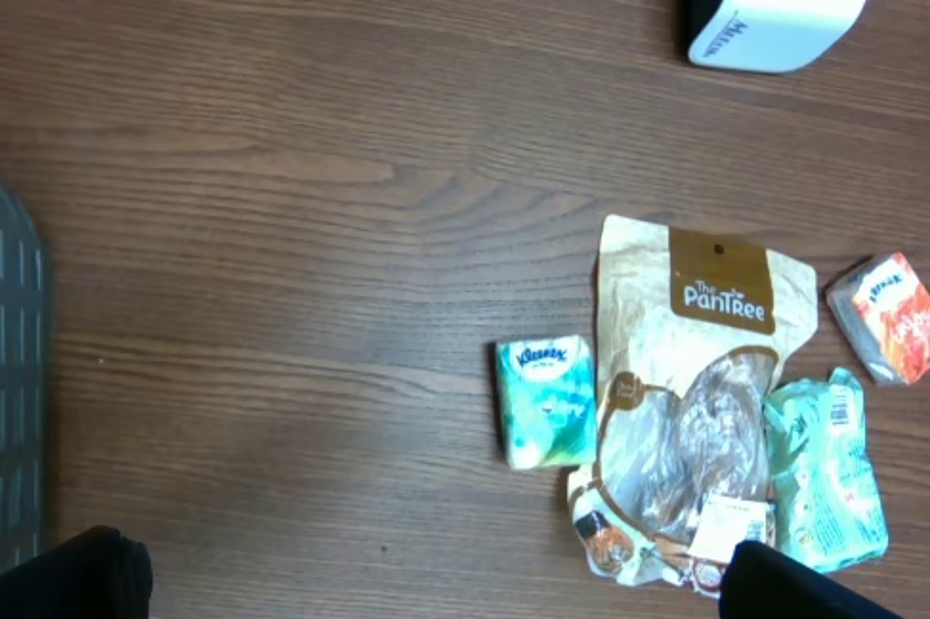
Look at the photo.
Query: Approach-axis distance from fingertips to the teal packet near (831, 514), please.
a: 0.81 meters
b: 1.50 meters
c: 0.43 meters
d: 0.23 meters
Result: d
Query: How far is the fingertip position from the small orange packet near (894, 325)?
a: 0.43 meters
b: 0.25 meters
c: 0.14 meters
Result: a
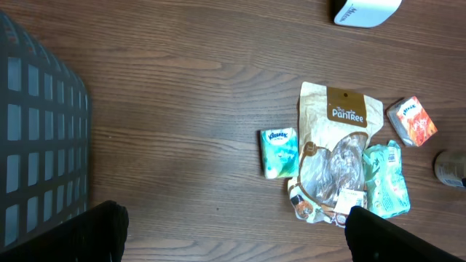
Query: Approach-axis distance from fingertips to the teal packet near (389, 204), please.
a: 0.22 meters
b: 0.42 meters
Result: a
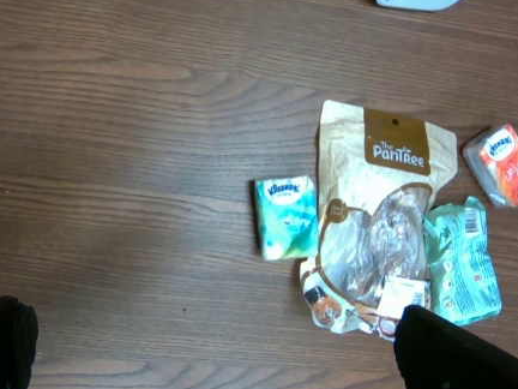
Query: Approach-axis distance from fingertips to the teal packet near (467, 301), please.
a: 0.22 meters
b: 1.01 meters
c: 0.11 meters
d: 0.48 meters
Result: a
